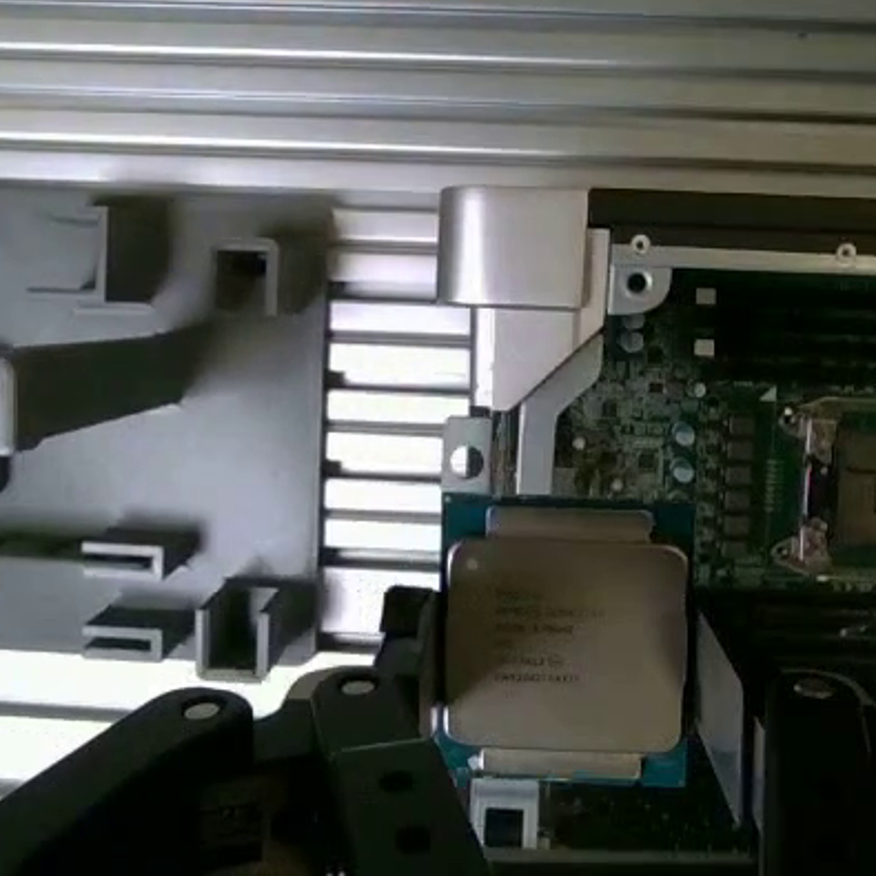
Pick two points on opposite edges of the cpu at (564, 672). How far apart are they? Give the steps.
Physical size ≈ 4.4 cm
Edges: (562, 779), (569, 506)
Size in the image = √((569 - 562)² + (779 - 506)²) = 273 px
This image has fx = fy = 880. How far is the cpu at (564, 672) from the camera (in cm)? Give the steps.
Distance from the camera = focal length · physical size / size in the image = 880 · 4.4 / 273 = 14.2 cm
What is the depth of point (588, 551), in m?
0.14
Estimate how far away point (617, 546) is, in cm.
14.1
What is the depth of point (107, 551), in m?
0.36
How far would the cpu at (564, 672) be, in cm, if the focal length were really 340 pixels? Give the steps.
Distance from the camera = focal length · physical size / size in the image = 340 · 4.4 / 273 = 5.5 cm
